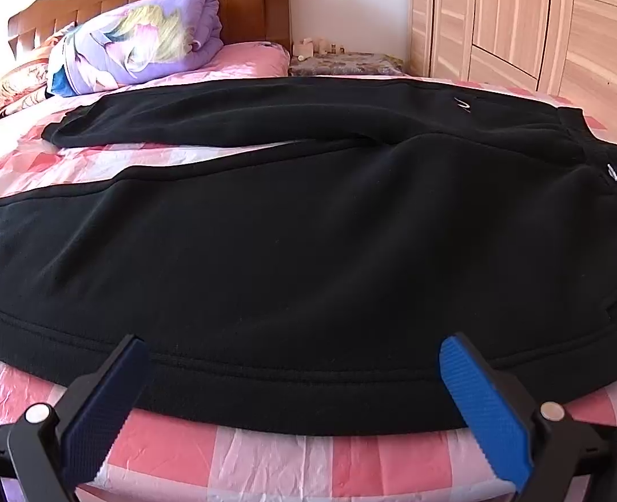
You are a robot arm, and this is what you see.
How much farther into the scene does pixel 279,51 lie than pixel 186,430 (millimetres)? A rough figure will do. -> 1192 millimetres.
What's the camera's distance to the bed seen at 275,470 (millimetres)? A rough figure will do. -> 144 millimetres.
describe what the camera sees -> A black garment is spread out on a bed with a checked cover, with gripper fingers at the bottom edge and a pillow and wooden cabinets behind.
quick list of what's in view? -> Garment, bed, pillow, headboard, wooden cabinets, gripper fingers
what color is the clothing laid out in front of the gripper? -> It's black.
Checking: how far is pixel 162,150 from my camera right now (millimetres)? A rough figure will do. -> 365 millimetres.
